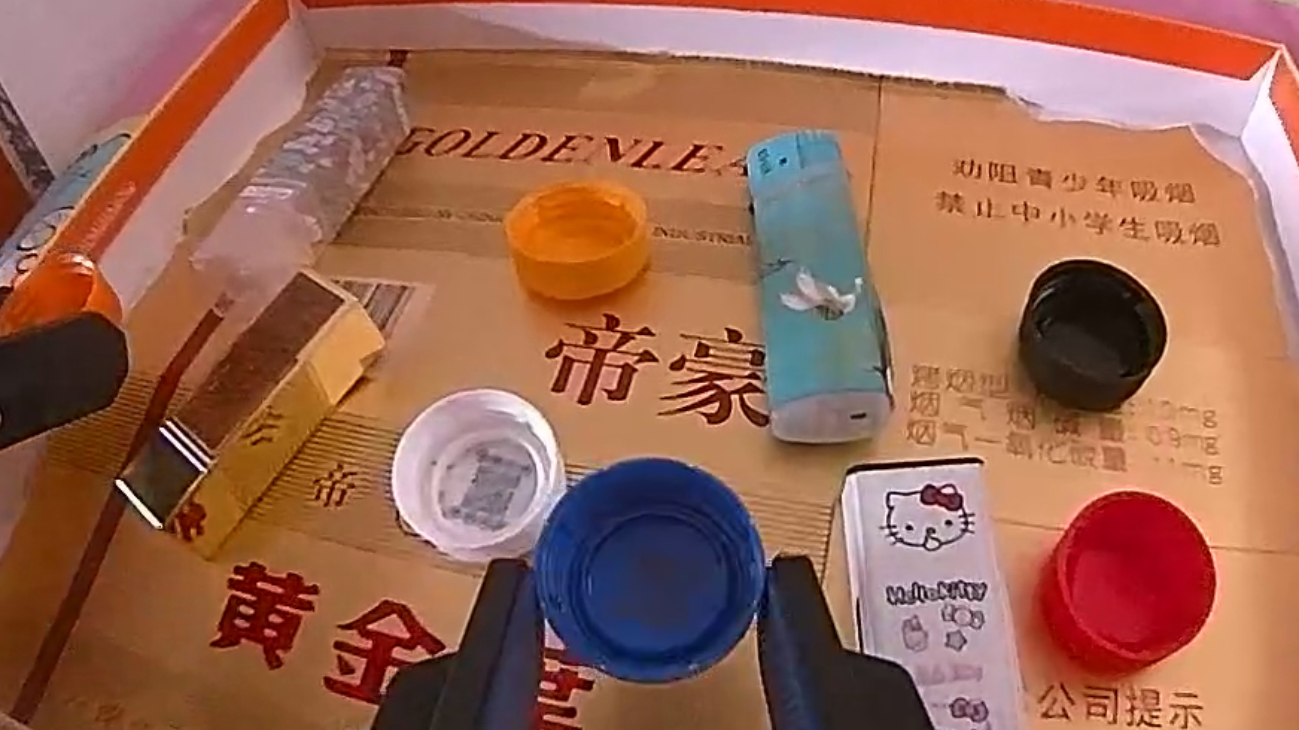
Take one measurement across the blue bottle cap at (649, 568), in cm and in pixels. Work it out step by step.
True size ≈ 3.0 cm
Edges: (629, 461), (671, 682)
Size in the image = √((671 - 629)² + (682 - 461)²) = 225 px
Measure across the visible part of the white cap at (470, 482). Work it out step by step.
True size ≈ 3.1 cm
Edges: (434, 548), (520, 396)
Size in the image = √((520 - 434)² + (548 - 396)²) = 175 px
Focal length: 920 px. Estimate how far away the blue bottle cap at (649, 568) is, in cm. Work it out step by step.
Distance = focal length × true size / size in the image = 920 × 3.0 / 225 = 12.3 cm
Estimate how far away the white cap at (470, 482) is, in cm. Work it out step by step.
Distance = focal length × true size / size in the image = 920 × 3.1 / 175 = 16.3 cm
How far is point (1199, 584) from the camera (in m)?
0.133
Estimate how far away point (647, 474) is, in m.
0.124
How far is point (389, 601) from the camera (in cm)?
15.9
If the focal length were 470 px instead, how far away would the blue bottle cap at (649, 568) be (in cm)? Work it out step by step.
Distance = focal length × true size / size in the image = 470 × 3.0 / 225 = 6.3 cm
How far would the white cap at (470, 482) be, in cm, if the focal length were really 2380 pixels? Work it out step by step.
Distance = focal length × true size / size in the image = 2380 × 3.1 / 175 = 42.2 cm
